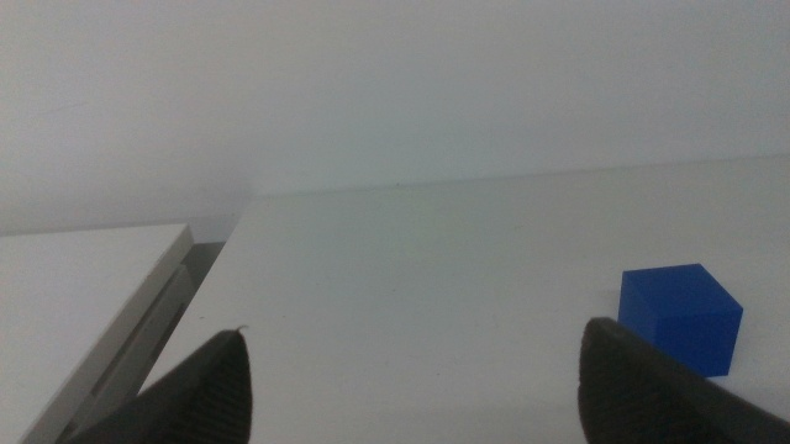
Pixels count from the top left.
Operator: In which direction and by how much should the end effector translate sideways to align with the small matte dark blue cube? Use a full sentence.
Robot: Seen from the wrist camera, the small matte dark blue cube is offset from the fingertips by 15.8 cm right.
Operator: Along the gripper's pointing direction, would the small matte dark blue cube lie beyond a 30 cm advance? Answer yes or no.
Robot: No
